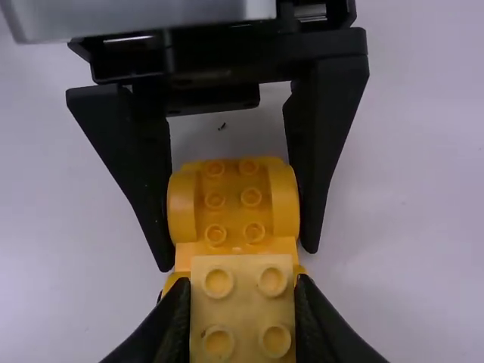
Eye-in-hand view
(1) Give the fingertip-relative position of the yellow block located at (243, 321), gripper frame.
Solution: 0.1 cm left, 0.1 cm down and 1.0 cm back
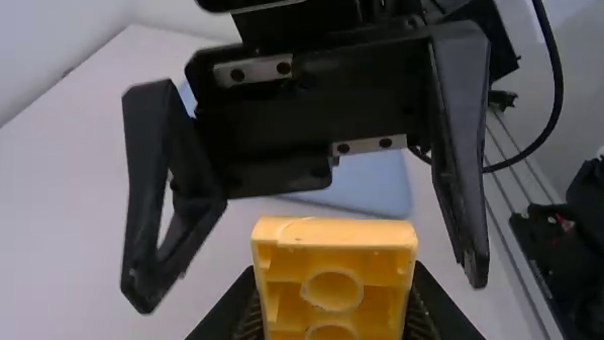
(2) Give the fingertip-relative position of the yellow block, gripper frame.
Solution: 0.0 cm left, 1.5 cm up and 1.2 cm back
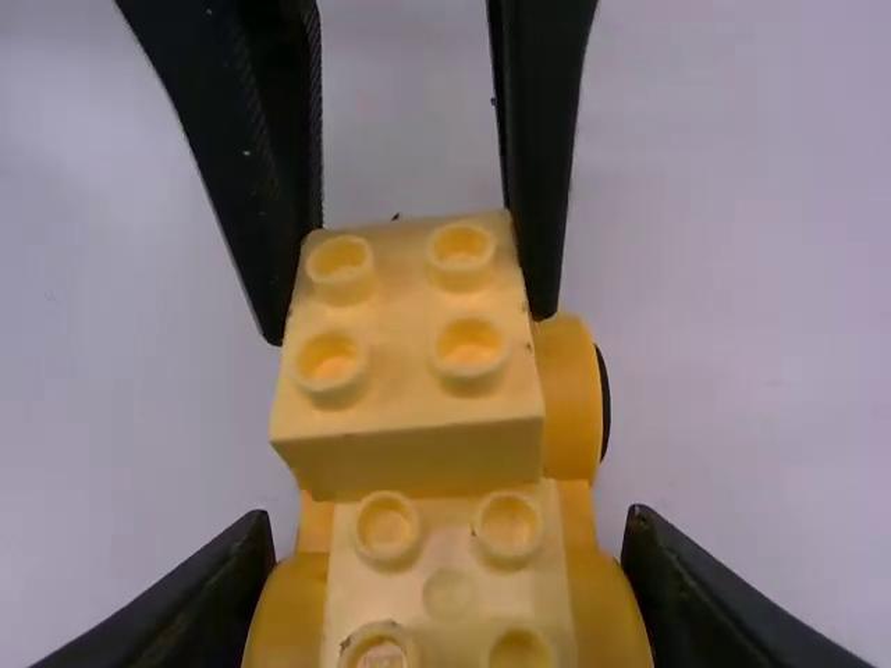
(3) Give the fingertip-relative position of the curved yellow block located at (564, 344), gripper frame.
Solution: 2.0 cm right, 2.9 cm up and 1.8 cm forward
